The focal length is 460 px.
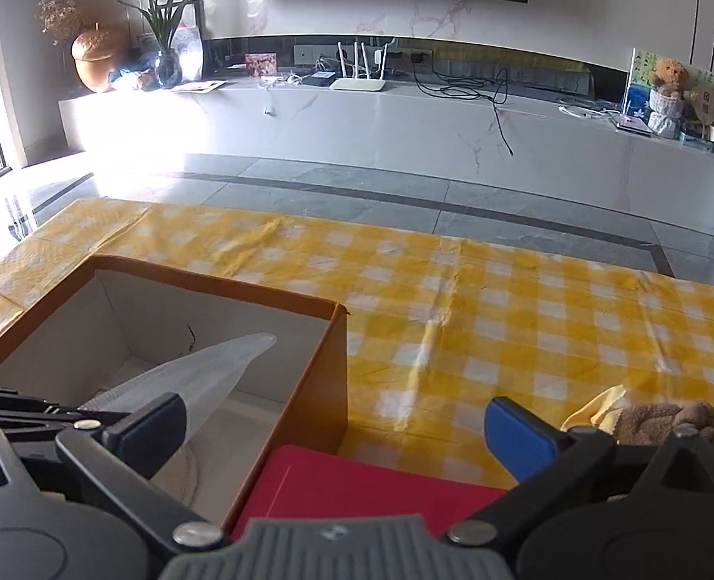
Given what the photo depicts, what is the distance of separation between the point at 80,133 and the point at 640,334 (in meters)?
2.41

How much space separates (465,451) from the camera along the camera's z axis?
12.03 inches

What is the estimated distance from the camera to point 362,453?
0.31 meters

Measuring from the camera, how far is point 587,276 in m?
0.48

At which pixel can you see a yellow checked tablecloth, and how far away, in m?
(532, 317), 0.423 m

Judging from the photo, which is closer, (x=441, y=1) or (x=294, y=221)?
(x=294, y=221)

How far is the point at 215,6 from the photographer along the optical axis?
1.68 metres

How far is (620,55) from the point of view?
4.430ft

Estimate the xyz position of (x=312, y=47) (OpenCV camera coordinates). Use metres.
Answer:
(-0.169, -0.977, 1.700)

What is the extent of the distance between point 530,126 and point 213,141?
1220 mm

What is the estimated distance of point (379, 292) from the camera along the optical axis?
1.485 ft

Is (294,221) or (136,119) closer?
(294,221)

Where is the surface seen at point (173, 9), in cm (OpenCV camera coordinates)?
(-76.7, -120.0, 162.2)

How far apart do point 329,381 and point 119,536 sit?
219 mm

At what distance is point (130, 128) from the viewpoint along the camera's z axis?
185.3 centimetres

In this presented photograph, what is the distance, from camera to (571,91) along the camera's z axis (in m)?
1.53

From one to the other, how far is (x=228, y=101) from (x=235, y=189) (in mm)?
400

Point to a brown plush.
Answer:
(669, 420)

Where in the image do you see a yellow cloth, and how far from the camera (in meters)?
(597, 408), 0.318 meters

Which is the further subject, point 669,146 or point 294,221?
point 669,146

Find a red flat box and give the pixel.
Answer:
(363, 492)
